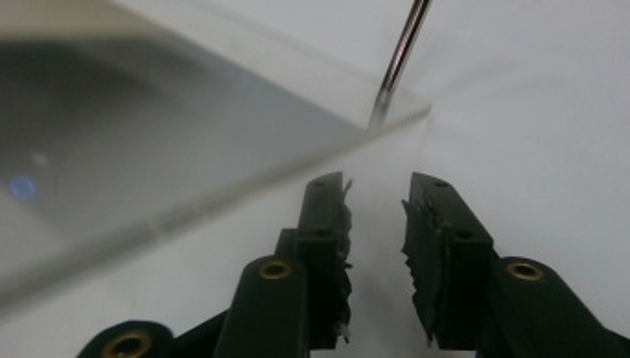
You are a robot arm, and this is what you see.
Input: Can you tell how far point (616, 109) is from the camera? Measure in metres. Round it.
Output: 0.16 metres.
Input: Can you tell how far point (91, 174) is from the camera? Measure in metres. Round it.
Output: 0.16 metres.
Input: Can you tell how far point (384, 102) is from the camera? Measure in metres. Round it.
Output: 0.17 metres.
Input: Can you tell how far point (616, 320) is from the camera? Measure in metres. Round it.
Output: 0.11 metres.
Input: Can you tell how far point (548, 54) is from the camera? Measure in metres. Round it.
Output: 0.18 metres.
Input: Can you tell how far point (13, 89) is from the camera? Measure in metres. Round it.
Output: 0.19 metres.
